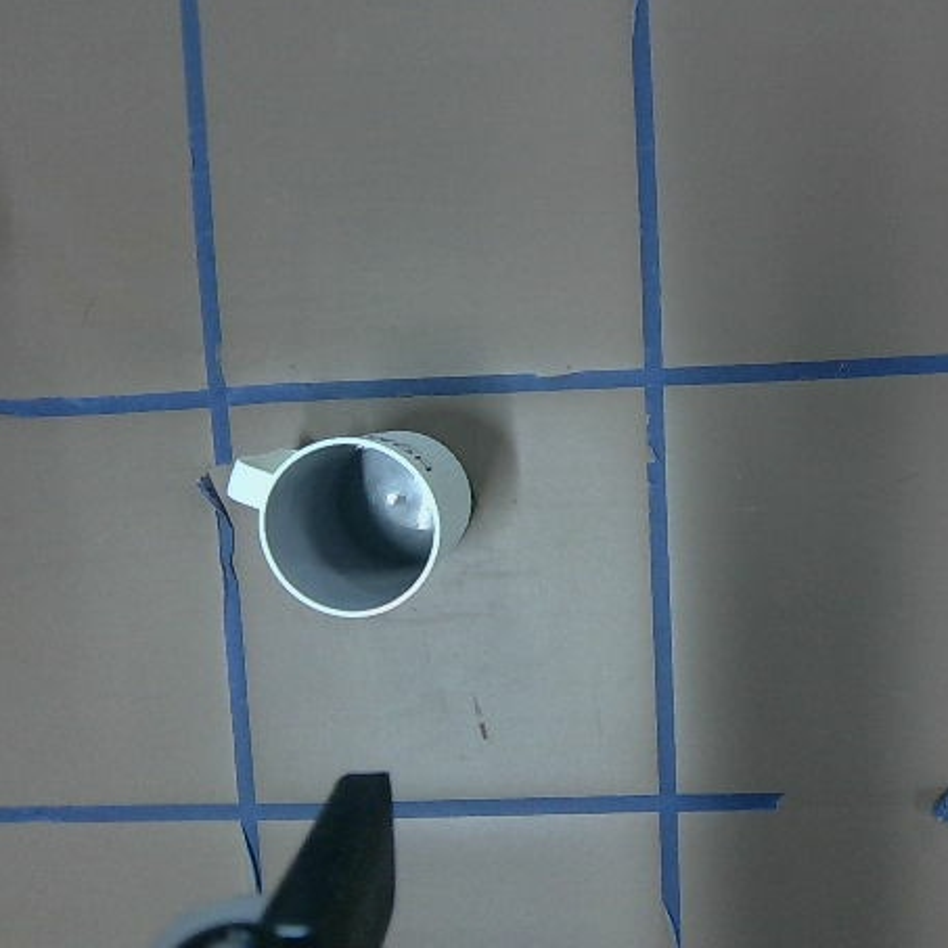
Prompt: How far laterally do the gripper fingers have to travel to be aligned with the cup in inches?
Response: left 6.0 in

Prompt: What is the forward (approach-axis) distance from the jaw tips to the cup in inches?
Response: 14.9 in

